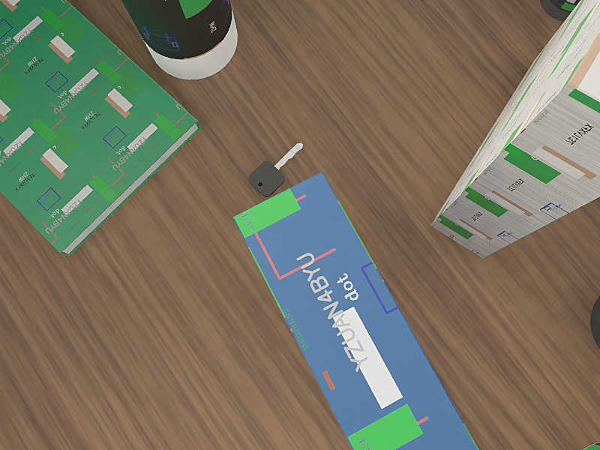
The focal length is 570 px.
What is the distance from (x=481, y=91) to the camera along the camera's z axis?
0.55 metres

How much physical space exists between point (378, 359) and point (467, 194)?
0.530 ft

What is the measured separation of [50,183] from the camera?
519 millimetres

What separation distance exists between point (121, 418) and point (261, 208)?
28.0 cm

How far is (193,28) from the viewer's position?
18.75 inches

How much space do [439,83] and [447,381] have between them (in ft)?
0.91

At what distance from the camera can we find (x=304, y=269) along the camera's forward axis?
12.27 inches

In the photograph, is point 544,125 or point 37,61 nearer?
point 544,125

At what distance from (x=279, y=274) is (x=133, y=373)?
25.3 centimetres

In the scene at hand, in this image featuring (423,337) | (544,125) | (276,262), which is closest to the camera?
(544,125)

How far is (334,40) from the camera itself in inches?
22.18

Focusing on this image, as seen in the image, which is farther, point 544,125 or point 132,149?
point 132,149

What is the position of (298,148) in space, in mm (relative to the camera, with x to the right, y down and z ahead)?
(-2, -72, 537)

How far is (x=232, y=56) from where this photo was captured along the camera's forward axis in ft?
1.84

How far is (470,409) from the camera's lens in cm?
48.8

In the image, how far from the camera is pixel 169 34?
0.48m

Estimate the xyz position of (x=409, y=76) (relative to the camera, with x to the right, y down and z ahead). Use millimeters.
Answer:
(106, -143, 554)

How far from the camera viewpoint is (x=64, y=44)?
548 mm

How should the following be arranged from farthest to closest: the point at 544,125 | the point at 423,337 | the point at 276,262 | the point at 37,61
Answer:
1. the point at 37,61
2. the point at 423,337
3. the point at 276,262
4. the point at 544,125

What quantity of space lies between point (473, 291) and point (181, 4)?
13.52 inches

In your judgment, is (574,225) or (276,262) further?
(574,225)

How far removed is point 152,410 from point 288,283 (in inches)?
10.00

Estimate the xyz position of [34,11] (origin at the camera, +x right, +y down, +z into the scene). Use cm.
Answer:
(-25.8, -20.7, 55.6)
